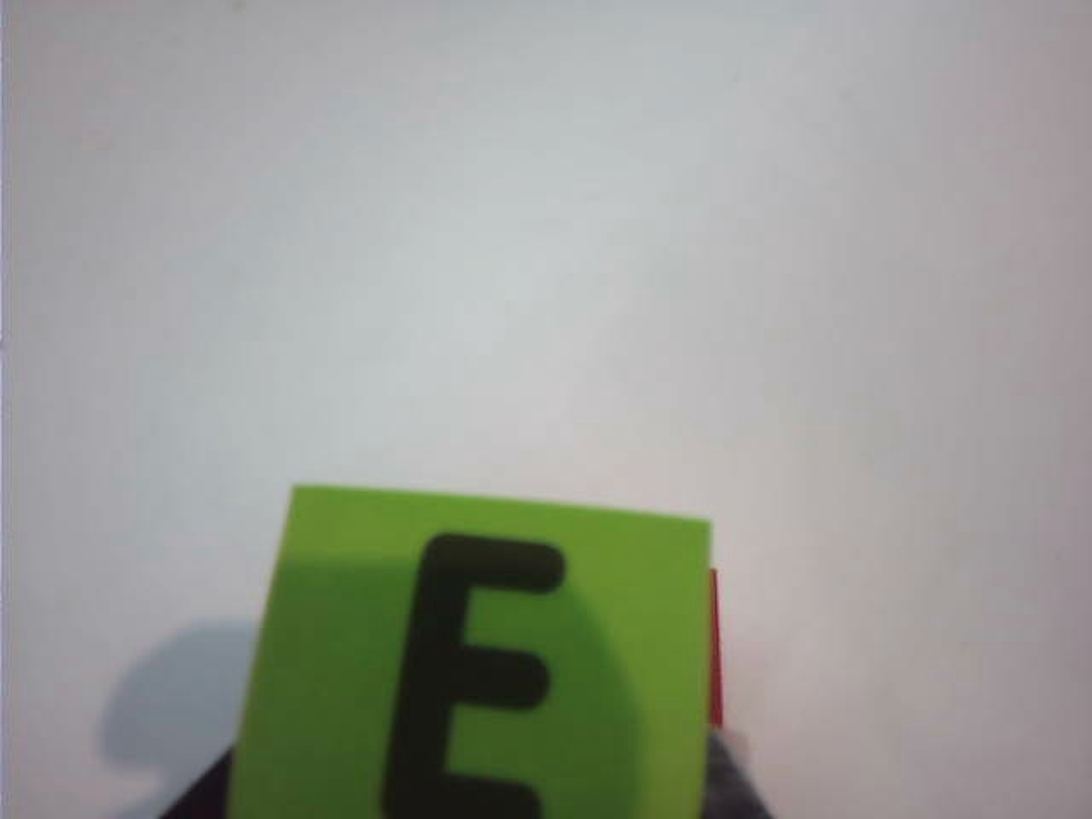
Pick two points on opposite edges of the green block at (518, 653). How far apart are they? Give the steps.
Actual size ≈ 4.9 cm
Opposite edges: (258, 653), (707, 653)
Size in the image = 707 − 258 = 449 px
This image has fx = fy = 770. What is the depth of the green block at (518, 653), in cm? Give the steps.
Distance = focal length × actual size / size in the image = 770 × 4.9 / 449 = 8.4 cm
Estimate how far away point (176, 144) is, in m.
0.224
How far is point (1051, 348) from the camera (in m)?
0.211
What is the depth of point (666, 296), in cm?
21.3
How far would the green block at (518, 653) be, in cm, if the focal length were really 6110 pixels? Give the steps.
Distance = focal length × actual size / size in the image = 6110 × 4.9 / 449 = 66.7 cm
